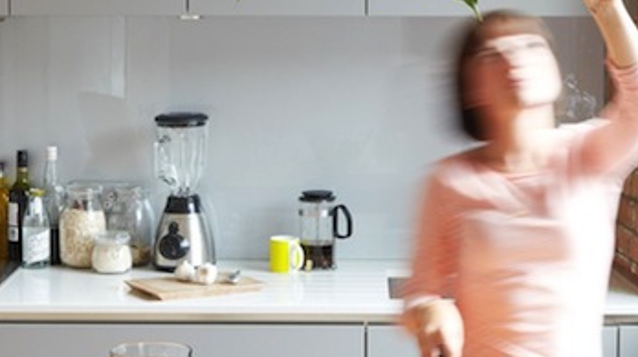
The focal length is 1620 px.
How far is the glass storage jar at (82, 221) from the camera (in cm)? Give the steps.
Endpoints: (82, 183), (82, 269)
Actual span ≈ 24.7 cm
Span in the image = 269 − 183 = 86 px
Distance = focal length × actual span ÷ span in the image = 1620 × 24.7 ÷ 86 = 465.3 cm
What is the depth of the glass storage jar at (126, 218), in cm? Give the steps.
Endpoints: (124, 183), (135, 266)
Actual span ≈ 24.6 cm
Span in the image = √((135 − 124)² + (266 − 183)²) = 84 px
Distance = focal length × actual span ÷ span in the image = 1620 × 24.6 ÷ 84 = 474.4 cm
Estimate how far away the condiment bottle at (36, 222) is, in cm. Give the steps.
Endpoints: (36, 187), (36, 267)
Actual span ≈ 22.7 cm
Span in the image = 267 − 187 = 80 px
Distance = focal length × actual span ÷ span in the image = 1620 × 22.7 ÷ 80 = 459.7 cm
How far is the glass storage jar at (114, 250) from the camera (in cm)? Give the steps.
Endpoints: (111, 230), (111, 274)
Actual span ≈ 12.3 cm
Span in the image = 274 − 230 = 44 px
Distance = focal length × actual span ÷ span in the image = 1620 × 12.3 ÷ 44 = 452.9 cm
